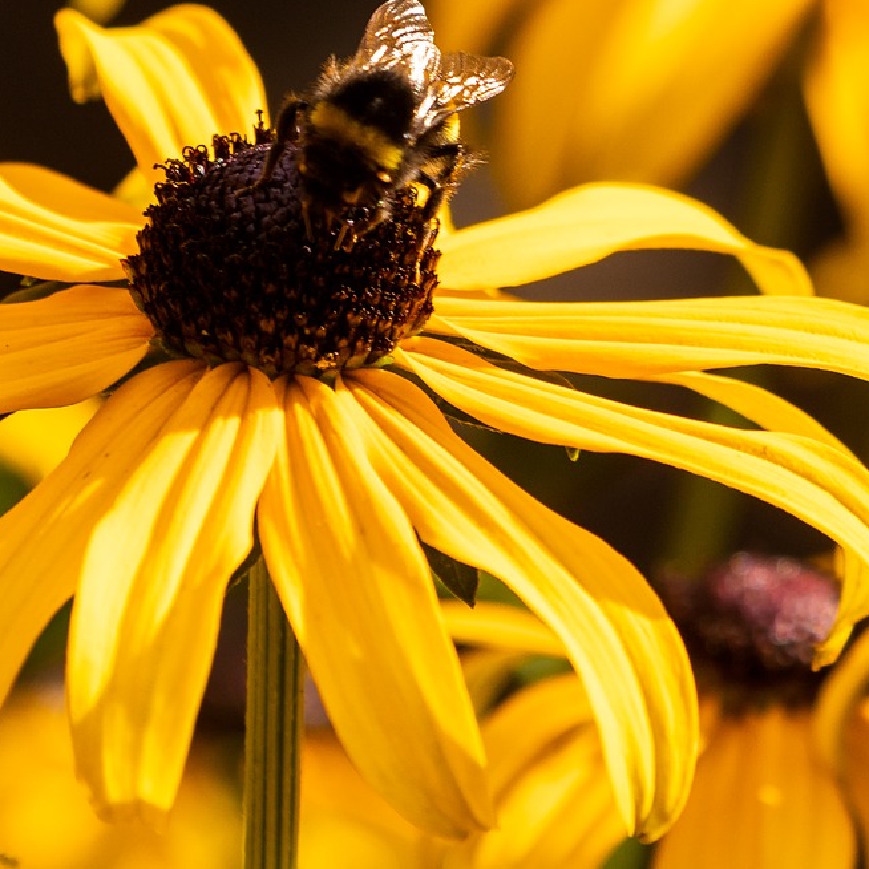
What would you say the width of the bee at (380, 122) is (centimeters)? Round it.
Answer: 1 centimeter
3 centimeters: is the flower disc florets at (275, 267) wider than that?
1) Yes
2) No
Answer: 2
